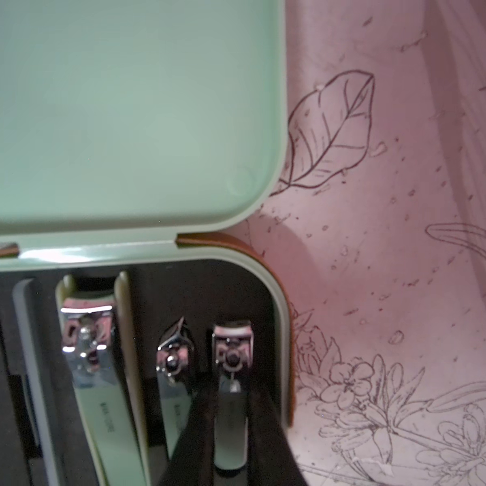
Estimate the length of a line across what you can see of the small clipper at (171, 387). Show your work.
Real size ≈ 1.0 cm
Edges: (158, 387), (191, 387)
Apparent size = 191 − 158 = 33 px
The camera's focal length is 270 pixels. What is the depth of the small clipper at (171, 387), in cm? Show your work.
Distance = focal length × real size ÷ apparent size = 270 × 1.0 ÷ 33 = 8.2 cm
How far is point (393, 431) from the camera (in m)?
0.12
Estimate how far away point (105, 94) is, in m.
0.08
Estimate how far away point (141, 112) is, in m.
0.08
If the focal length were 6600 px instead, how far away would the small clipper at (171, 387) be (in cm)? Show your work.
Distance = focal length × real size ÷ apparent size = 6600 × 1.0 ÷ 33 = 200.0 cm
